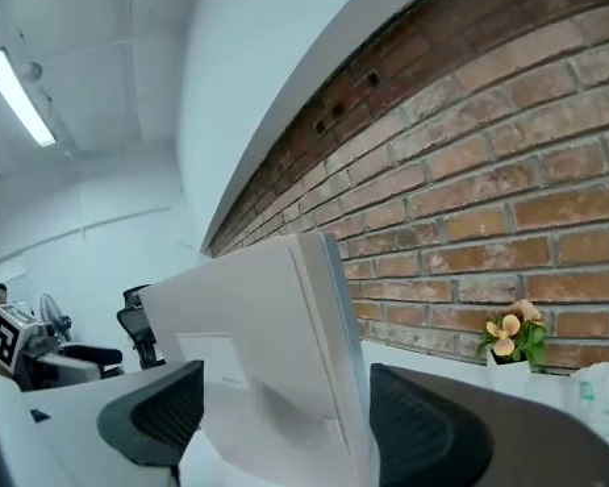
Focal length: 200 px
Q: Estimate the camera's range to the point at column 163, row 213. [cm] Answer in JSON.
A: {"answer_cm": 231.2}
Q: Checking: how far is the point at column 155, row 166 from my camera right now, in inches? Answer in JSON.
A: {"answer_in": 91.7}
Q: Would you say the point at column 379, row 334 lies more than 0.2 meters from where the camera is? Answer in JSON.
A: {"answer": true}
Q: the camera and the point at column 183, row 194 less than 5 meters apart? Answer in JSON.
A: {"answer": true}
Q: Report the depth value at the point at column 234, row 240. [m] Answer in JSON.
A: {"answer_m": 1.441}
